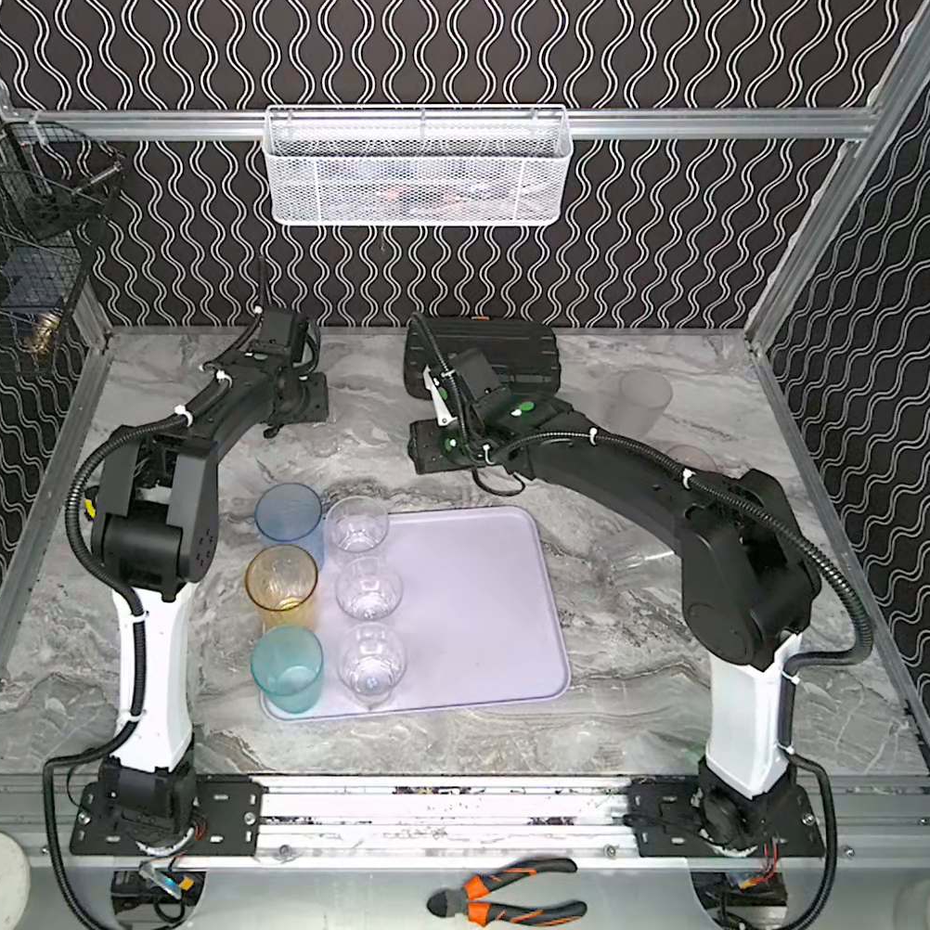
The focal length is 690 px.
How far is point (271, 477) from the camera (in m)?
1.038
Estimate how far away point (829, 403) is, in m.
1.074
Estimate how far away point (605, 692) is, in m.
0.848
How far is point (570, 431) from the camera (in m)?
0.651
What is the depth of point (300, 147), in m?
0.955
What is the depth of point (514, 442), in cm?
66.4
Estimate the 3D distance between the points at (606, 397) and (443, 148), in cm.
65.9
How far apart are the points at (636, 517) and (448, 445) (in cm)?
27.0
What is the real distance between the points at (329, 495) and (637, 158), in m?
0.670
